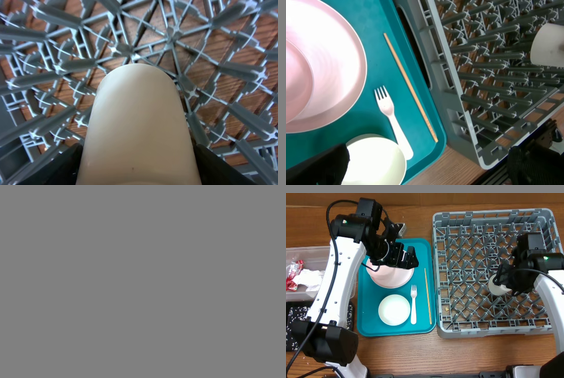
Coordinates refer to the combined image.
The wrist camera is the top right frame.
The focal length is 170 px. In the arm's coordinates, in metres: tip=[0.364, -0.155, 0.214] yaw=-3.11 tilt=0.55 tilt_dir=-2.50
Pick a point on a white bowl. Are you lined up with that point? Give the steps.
White bowl: pixel (375, 161)
Spot straight below the gripper: (371, 95)
Gap right in the image ≈ -0.003 m
Gap up in the image ≈ -0.113 m
Image right, in the arm's axes = (cos(yaw), sin(yaw)) = (cos(-3.11), sin(-3.11)) = (-1.000, -0.032)
Image up, in the arm's axes = (-sin(yaw), cos(yaw)) = (0.032, -1.000)
Move = gap right * image right + gap up * image up = -0.003 * (-1.000, -0.032) + (-0.113) * (0.032, -1.000) = (-0.001, 0.113) m
New position = tip + move = (0.364, -0.155) + (-0.001, 0.113) = (0.363, -0.042) m
Distance to move = sqrt((-0.001)^2 + 0.113^2) = 0.113 m
Lined up (within 0.02 m)? 0.113 >= 0.02, so no
